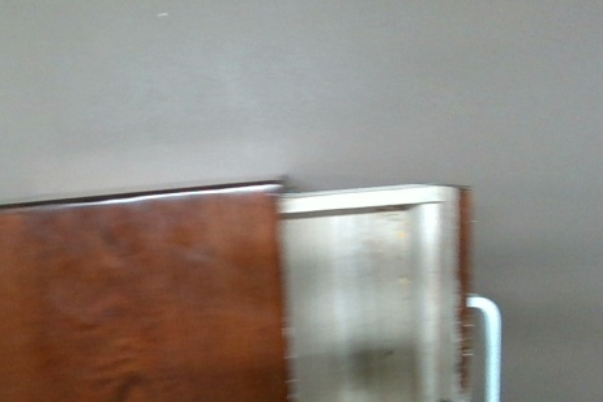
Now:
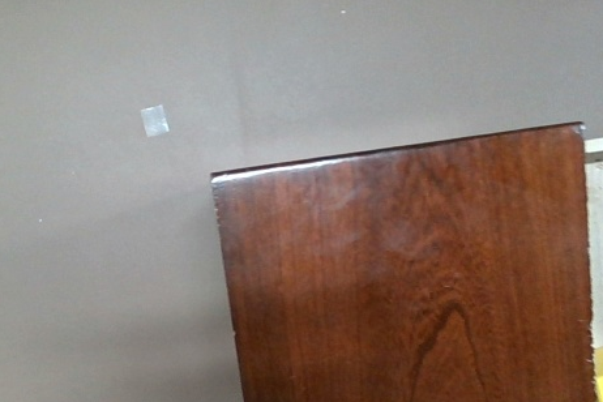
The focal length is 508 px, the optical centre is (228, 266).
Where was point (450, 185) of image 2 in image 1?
[126, 247]
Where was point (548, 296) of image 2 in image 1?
[240, 379]
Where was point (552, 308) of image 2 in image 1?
[245, 392]
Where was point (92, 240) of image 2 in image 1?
out of view
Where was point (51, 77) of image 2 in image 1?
out of view
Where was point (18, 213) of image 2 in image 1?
out of view
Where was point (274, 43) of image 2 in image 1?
[87, 47]
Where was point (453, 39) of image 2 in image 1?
[285, 46]
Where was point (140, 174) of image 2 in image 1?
out of view
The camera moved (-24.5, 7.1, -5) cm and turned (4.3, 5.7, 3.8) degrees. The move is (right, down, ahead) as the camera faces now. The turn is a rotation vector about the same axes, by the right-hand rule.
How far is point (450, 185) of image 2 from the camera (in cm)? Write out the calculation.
In image 1: (126, 247)
Lens distortion: small
Without the rotation = (126, 247) rotated by (-4.3, -5.7, -3.8) degrees = (72, 294)
Parallax in x = 72 - 450 = -378 px
Pixels from centre = 72 - 228 = -156 px
Depth = (focal length × move right - pixels from centre × move ahead) / parallax = (508 × (-24.5) - (-156) × (-5)) / (-378) = (-12446 - 780) / (-378) = -13226 / (-378) = 35.0 cm
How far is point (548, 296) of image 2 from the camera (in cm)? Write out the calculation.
In image 1: (240, 379)
Lens distortion: small
Without the rotation = (240, 379) rotated by (-4.3, -5.7, -3.8) degrees = (198, 421)
Parallax in x = 198 - 548 = -350 px
Pixels from centre = 198 - 228 = -30 px
Depth = (focal length × move right - pixels from centre × move ahead) / parallax = (508 × (-24.5) - (-30) × (-5)) / (-350) = (-12446 - 150) / (-350) = -12596 / (-350) = 36.0 cm
